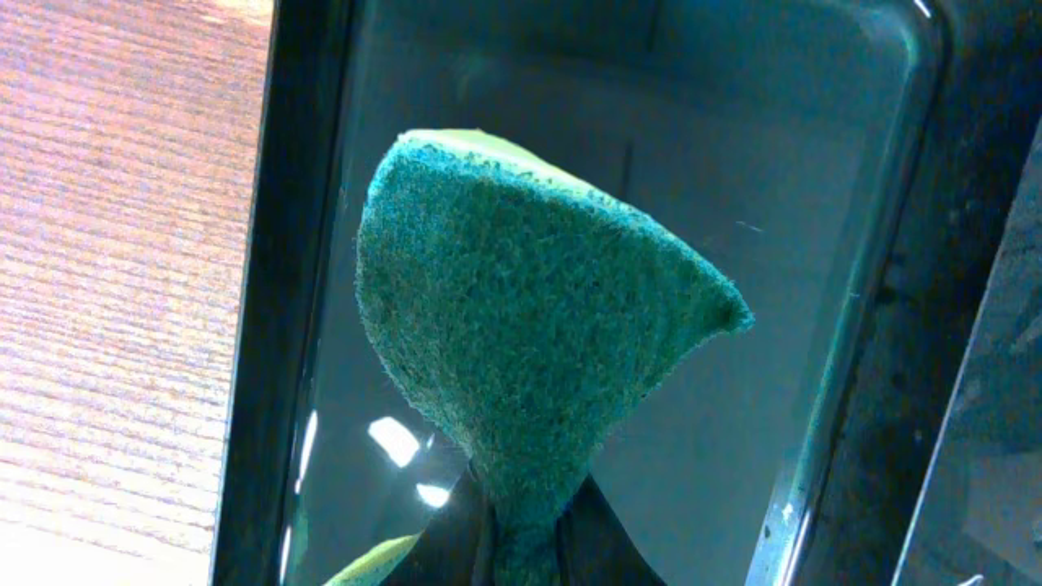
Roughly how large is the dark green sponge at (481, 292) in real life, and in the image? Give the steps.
Real span ≈ 5.2 cm
Edge pixels: (369, 189), (620, 419)
Span in pixels = sqrt((620 - 369)^2 + (419 - 189)^2) = 340 px
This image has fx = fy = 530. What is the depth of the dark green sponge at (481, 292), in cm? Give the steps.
Depth = focal length * real span / span in pixels = 530 * 5.2 / 340 = 8.1 cm
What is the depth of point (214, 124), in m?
0.160
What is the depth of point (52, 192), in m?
0.161
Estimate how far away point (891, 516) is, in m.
0.162
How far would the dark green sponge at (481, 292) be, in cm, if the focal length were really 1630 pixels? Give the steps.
Depth = focal length * real span / span in pixels = 1630 * 5.2 / 340 = 24.9 cm
